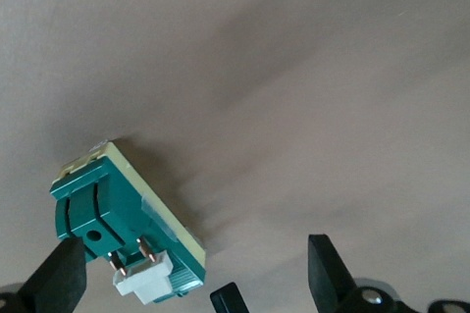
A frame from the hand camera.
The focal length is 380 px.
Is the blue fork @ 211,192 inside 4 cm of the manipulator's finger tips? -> Not visible
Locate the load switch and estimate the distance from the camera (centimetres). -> 127,230, 22.3 cm
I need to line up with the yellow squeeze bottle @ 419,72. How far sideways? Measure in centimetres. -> Yellow squeeze bottle not visible
